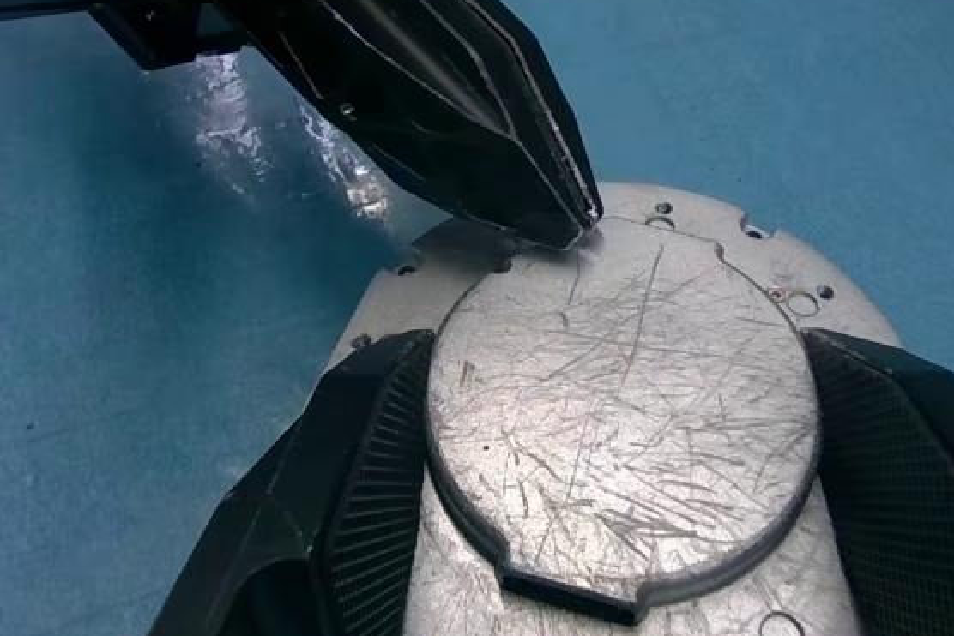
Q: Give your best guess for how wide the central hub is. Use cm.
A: 5
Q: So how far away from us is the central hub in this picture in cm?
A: 9
